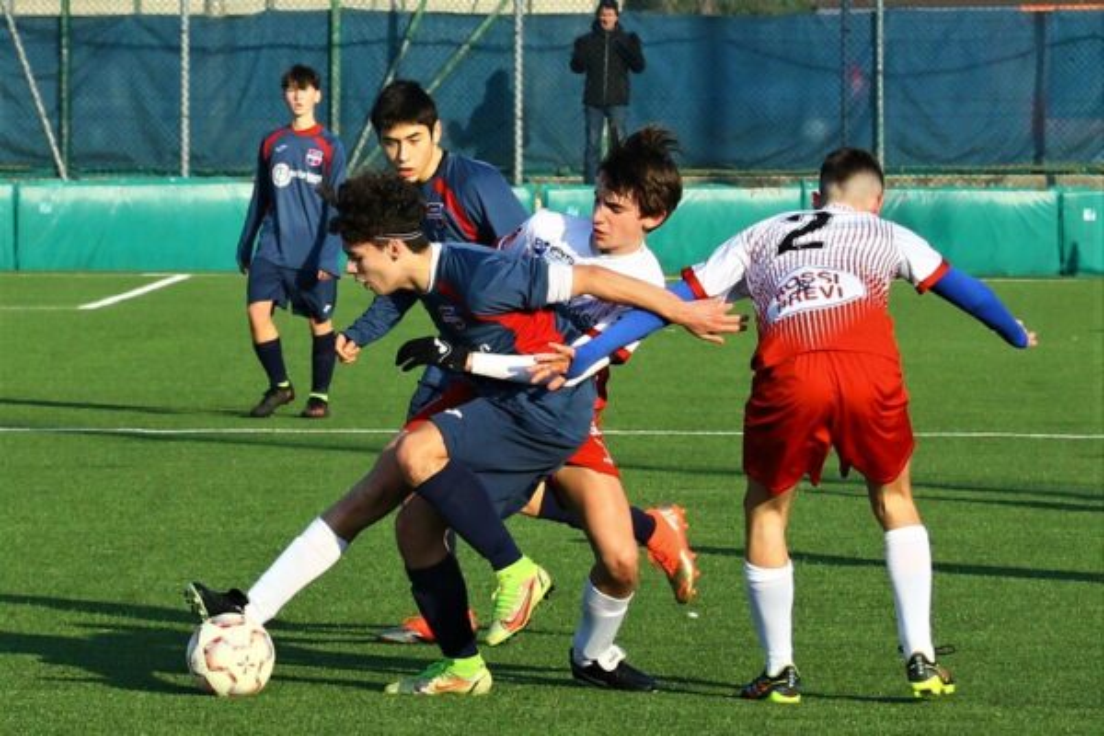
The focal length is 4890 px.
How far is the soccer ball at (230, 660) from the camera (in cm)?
1484.4
